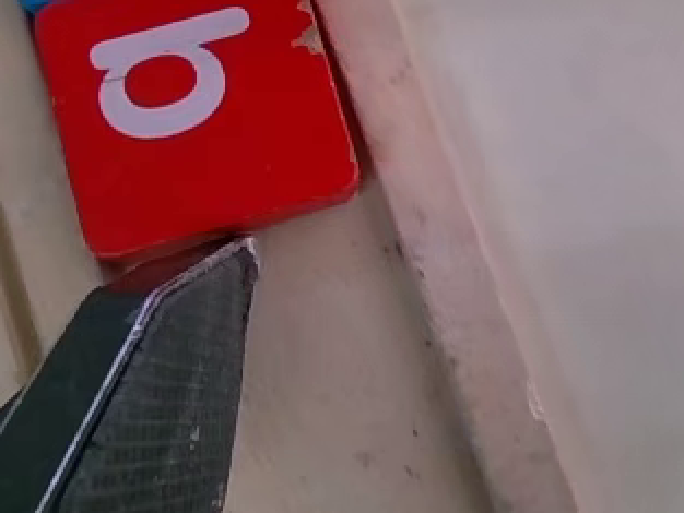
camera depth of the spot at pixel (298, 328) = 10.1 centimetres
the spot at pixel (134, 359) distance to camera = 7.1 centimetres
the spot at pixel (562, 55) camera depth = 10.7 centimetres
depth at the spot at pixel (348, 70) = 10.6 centimetres
the spot at pixel (22, 79) to the spot at pixel (53, 25) straight line = 0.8 centimetres
